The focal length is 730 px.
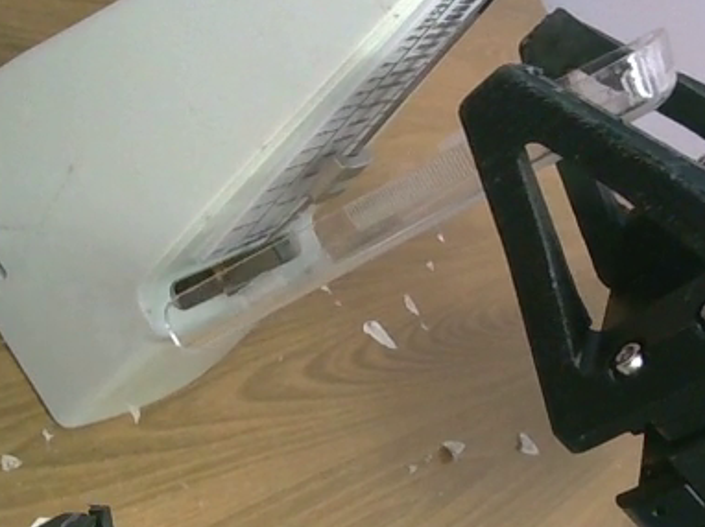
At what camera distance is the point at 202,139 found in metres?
0.186

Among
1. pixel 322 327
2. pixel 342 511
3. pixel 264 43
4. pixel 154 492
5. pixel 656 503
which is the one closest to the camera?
pixel 656 503

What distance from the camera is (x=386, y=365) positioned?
1.181 ft

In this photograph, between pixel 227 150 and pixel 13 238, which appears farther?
pixel 13 238

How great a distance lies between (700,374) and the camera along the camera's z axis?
0.427 feet

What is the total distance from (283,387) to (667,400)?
0.201 m

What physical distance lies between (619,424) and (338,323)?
0.215 m

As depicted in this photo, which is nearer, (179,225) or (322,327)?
(179,225)

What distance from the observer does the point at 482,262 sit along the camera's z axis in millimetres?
454

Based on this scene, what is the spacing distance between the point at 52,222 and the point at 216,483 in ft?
0.375

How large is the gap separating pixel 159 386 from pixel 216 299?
5.5cm

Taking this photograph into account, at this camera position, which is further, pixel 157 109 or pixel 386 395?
pixel 386 395

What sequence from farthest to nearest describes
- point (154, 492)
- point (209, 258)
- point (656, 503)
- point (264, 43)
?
point (154, 492) → point (209, 258) → point (264, 43) → point (656, 503)

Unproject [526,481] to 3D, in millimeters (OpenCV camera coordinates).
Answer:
(98, 123, 394)

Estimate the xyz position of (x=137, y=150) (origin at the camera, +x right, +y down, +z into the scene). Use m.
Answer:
(-0.055, -0.029, 0.197)

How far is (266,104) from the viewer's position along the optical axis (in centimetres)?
17.4

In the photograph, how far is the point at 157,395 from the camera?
0.265 meters

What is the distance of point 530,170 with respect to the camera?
0.482 feet

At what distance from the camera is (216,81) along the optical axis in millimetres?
179

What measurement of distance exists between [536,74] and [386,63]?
0.134 ft

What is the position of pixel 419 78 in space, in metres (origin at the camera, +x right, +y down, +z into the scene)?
(0.018, -0.049, 0.194)

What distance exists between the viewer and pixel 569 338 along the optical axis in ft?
0.482

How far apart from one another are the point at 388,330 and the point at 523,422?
109mm
